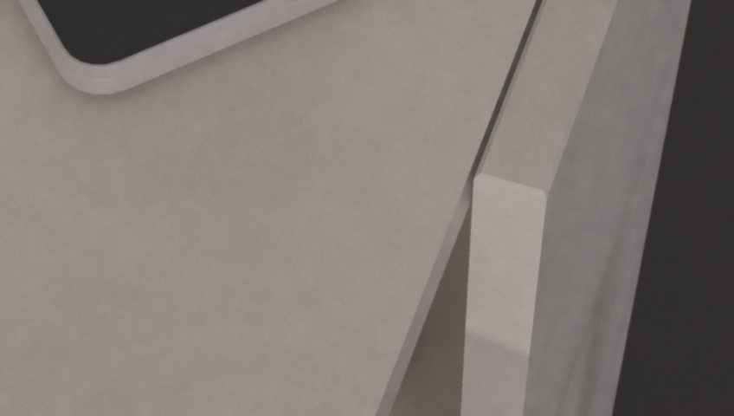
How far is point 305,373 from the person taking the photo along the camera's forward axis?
34.1 cm

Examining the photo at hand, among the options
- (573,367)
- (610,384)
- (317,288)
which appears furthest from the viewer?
(610,384)

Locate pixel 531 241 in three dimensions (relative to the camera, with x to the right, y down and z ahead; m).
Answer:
(0.031, 0.006, 0.375)

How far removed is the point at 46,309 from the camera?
1.146ft

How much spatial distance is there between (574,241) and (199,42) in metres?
0.108

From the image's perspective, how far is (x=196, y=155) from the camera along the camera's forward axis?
367 mm

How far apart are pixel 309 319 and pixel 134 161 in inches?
1.87

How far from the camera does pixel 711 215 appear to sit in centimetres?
87.7

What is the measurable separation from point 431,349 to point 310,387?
0.247 m

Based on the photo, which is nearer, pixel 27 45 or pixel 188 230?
pixel 188 230

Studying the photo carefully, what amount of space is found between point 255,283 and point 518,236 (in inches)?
2.15

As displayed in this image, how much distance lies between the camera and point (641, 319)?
33.37 inches

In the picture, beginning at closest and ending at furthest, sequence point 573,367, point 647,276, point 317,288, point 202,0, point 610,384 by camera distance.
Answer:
point 317,288 < point 202,0 < point 573,367 < point 610,384 < point 647,276

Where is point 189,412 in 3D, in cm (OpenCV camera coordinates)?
(-3.0, 3.5, 33.8)

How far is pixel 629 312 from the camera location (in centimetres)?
73.3

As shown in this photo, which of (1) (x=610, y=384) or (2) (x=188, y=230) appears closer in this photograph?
(2) (x=188, y=230)

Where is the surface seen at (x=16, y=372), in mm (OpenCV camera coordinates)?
(-61, 28, 342)

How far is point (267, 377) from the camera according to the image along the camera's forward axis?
34.1 centimetres

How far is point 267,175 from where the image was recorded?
0.365 meters

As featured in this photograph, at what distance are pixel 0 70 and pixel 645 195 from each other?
302 millimetres

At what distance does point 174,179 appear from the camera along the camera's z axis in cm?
36.4

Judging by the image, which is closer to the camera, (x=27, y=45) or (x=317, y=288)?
(x=317, y=288)

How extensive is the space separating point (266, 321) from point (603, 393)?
382 millimetres
